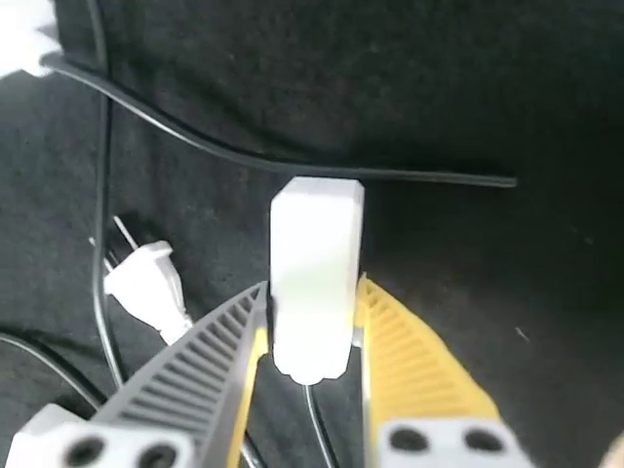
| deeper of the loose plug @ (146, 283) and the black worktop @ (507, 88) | The loose plug. |
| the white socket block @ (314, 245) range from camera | 11 centimeters. |
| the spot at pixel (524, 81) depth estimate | 11 centimeters. |
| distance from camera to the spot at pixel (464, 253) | 13 centimeters. |
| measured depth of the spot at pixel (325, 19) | 12 centimeters. |
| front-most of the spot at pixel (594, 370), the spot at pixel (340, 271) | The spot at pixel (340, 271). |
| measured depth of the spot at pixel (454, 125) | 12 centimeters. |
